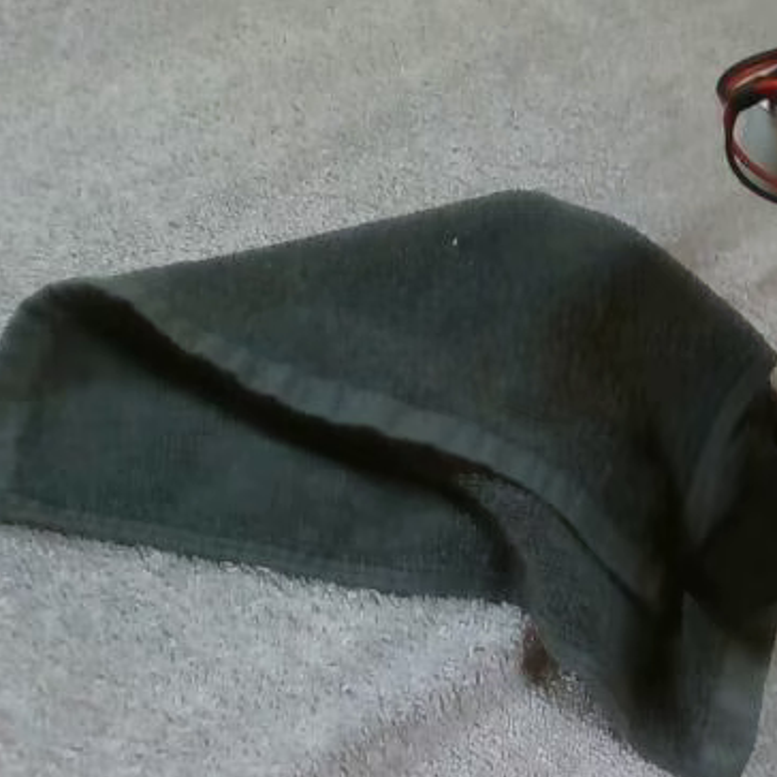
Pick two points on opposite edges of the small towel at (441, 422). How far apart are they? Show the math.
Actual size ≈ 20.4 cm
Edges: (63, 282), (715, 524)
Size in the image = √((715 − 63)² + (524 − 282)²) = 695 px
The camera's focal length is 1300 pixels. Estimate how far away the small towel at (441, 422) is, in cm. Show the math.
Depth = focal length × actual size ÷ size in the image = 1300 × 20.4 ÷ 695 = 38.2 cm
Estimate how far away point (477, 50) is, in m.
0.497
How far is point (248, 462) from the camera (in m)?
0.382
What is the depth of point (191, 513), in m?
0.371
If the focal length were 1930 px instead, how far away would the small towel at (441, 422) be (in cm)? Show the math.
Depth = focal length × actual size ÷ size in the image = 1930 × 20.4 ÷ 695 = 56.7 cm
